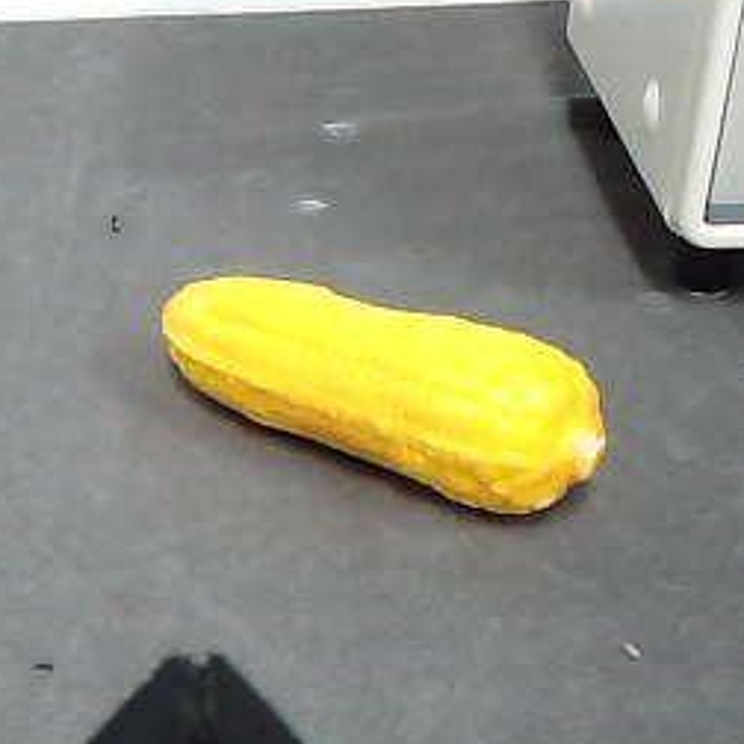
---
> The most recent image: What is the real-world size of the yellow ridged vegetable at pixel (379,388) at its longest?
I'd guess 129 mm.
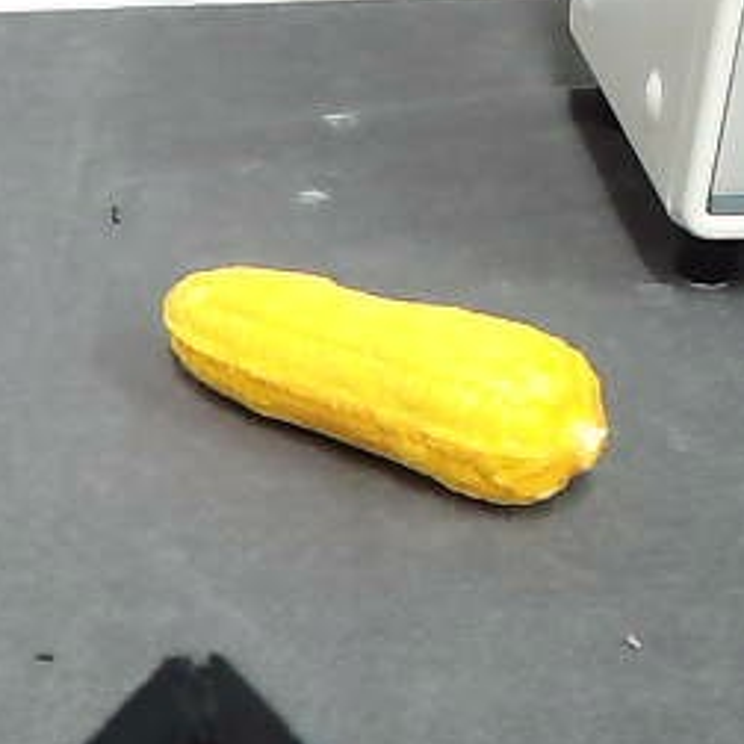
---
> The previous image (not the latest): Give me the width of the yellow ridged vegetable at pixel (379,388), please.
It measures about 41 mm.
